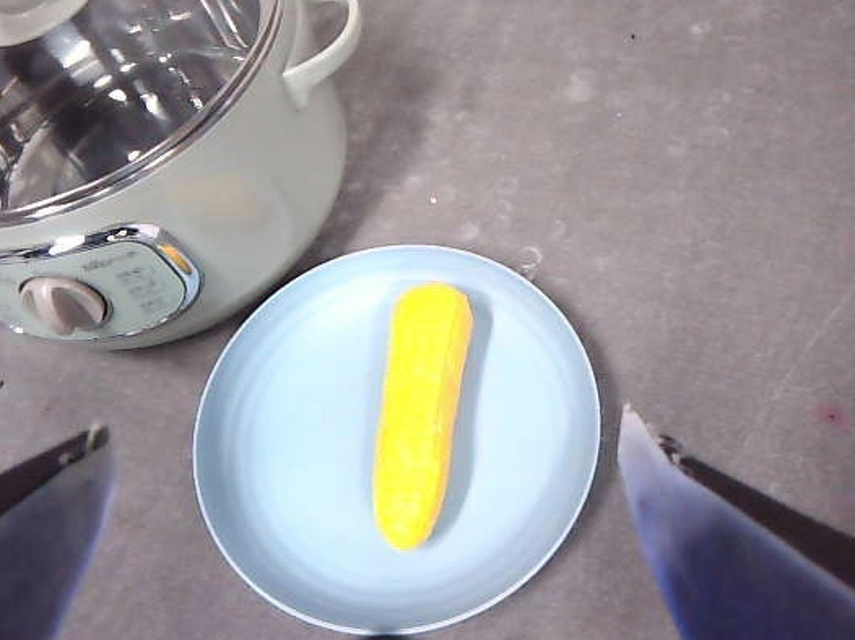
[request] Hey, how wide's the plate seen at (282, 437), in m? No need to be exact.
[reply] 0.20 metres
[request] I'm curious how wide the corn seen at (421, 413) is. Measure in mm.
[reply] 36 millimetres
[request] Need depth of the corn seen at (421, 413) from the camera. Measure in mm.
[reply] 341 millimetres
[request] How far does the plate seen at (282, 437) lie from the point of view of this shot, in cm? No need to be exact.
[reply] 38 centimetres
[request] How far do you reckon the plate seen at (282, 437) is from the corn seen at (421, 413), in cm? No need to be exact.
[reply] 8 centimetres
